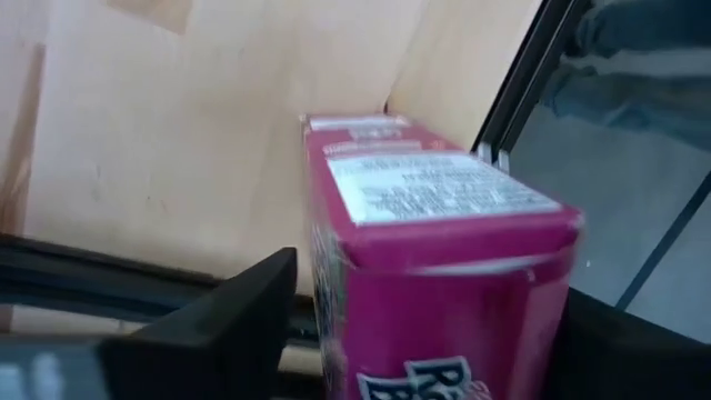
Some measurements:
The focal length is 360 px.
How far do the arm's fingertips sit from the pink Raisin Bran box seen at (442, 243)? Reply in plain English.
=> The pink Raisin Bran box seen at (442, 243) sits 55 mm from the gripper's fingertips.
